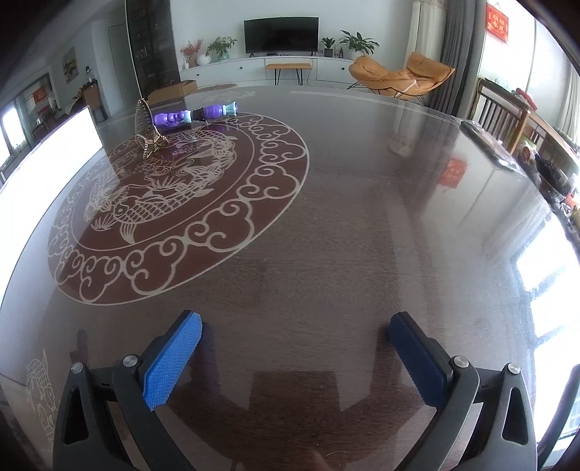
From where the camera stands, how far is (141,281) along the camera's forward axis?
0.12 meters

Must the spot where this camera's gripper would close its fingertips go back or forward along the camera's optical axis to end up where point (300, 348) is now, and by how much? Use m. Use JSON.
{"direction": "back", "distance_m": 0.029}

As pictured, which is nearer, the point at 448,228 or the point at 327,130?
the point at 448,228

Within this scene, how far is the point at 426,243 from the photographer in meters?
0.14

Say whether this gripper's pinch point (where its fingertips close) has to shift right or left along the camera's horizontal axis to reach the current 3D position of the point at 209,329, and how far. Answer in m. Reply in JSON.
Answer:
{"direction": "left", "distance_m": 0.044}

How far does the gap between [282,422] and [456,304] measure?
119mm

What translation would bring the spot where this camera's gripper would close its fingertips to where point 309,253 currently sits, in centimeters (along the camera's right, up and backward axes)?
(0.9, 3.3, -0.4)

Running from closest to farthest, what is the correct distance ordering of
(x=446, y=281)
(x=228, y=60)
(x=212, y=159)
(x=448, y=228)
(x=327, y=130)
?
1. (x=446, y=281)
2. (x=448, y=228)
3. (x=212, y=159)
4. (x=327, y=130)
5. (x=228, y=60)

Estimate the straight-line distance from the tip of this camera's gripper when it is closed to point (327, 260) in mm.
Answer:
34

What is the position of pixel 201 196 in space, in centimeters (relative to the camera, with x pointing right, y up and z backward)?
(-7.4, 4.1, -16.6)

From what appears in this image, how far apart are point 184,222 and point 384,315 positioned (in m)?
0.15

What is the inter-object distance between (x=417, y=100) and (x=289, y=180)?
8.243ft

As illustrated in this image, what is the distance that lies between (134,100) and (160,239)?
4.43 metres

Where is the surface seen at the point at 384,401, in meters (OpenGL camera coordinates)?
(0.044, -0.074, -0.081)

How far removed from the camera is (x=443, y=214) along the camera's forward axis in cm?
15.5

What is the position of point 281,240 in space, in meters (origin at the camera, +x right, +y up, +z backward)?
(-0.007, 0.004, -0.139)

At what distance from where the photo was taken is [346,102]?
318 mm

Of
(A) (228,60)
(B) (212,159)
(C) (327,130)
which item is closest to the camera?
(B) (212,159)

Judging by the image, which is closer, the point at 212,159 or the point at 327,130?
the point at 212,159

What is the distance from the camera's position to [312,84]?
2.07 metres

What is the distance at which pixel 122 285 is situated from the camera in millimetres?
118

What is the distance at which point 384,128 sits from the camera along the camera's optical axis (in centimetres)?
25.1

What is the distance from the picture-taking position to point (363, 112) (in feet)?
0.94

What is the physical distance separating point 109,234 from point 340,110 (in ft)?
1.09

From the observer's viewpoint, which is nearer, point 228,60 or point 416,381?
point 416,381

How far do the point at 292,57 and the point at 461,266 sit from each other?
272.7 cm

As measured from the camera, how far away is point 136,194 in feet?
0.58
